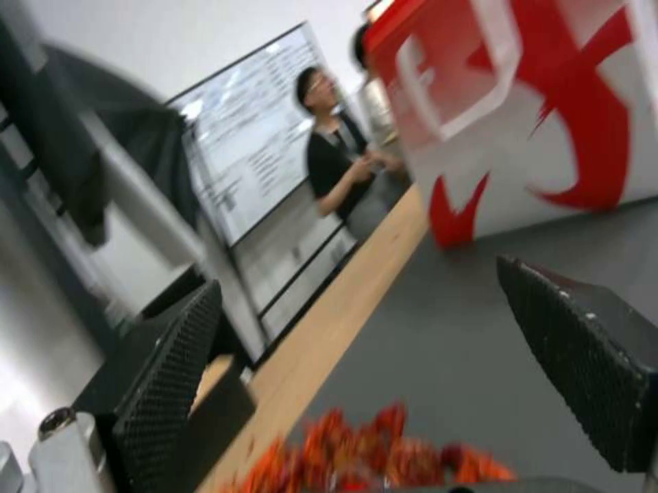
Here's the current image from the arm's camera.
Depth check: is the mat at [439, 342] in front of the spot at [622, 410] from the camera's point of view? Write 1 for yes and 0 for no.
0
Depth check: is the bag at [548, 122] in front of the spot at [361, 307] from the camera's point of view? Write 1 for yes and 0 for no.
1
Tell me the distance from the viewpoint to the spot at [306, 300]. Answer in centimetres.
306.9
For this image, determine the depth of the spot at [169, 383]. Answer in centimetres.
8.8
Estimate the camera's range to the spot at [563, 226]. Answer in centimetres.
42.1
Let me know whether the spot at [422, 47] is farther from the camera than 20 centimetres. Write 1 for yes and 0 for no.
1
